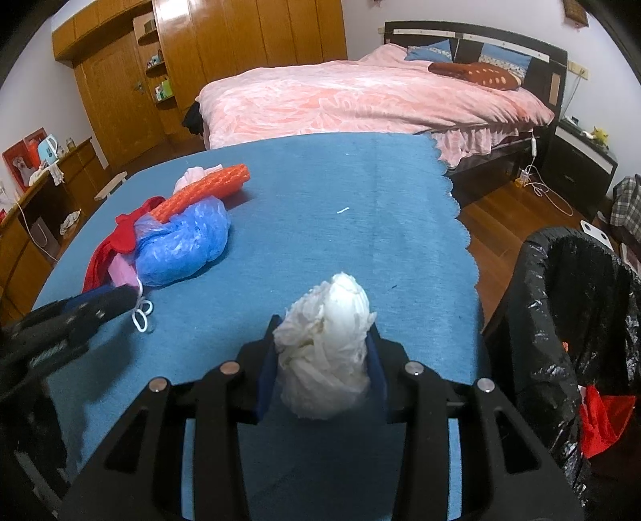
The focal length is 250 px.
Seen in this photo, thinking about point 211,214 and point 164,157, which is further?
point 164,157

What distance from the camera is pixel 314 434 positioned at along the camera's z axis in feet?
0.334

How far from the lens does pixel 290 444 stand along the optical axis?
99 millimetres

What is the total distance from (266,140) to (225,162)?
0.082m

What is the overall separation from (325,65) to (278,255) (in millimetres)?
1769

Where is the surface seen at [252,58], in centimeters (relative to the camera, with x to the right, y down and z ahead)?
(-81.0, -240.9, 204.7)

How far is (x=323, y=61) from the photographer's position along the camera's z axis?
2424mm

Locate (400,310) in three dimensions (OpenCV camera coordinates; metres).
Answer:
(0.048, 0.029, 0.144)

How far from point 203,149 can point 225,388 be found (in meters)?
2.463

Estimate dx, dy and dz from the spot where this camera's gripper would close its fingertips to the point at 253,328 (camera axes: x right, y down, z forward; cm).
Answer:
(-4.4, 0.4, 1.8)

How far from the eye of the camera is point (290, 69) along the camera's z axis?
125.5cm

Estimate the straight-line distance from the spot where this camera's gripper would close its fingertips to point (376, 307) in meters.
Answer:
0.038

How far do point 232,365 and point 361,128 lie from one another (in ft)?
1.890

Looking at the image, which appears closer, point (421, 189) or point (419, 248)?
point (419, 248)

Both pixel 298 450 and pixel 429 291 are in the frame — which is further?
pixel 429 291

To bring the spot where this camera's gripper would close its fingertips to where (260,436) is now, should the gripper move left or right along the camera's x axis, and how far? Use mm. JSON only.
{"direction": "left", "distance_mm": 33}

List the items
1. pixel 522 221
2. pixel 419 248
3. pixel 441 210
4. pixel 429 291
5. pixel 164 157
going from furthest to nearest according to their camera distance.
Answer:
pixel 164 157 > pixel 522 221 > pixel 441 210 > pixel 419 248 > pixel 429 291

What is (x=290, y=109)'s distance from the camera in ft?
1.613

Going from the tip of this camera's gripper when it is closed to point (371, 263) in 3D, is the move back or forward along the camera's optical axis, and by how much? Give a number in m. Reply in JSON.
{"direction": "forward", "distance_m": 0.041}

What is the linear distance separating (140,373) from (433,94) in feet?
2.938

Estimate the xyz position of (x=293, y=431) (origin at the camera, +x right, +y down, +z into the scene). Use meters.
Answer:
(-0.015, 0.086, 0.104)

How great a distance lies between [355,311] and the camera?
0.318ft

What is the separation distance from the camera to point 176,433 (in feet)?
0.174

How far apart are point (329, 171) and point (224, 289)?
17.0 cm

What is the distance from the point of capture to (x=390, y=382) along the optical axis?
73 mm

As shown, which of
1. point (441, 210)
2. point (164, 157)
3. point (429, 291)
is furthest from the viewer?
point (164, 157)

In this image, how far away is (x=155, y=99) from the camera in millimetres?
1918
